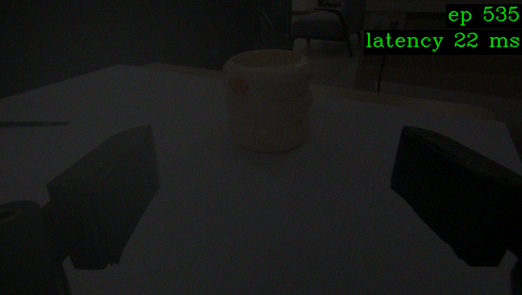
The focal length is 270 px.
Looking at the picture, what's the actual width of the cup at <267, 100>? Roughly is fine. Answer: 95 mm
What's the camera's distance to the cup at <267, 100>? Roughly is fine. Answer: 274 mm
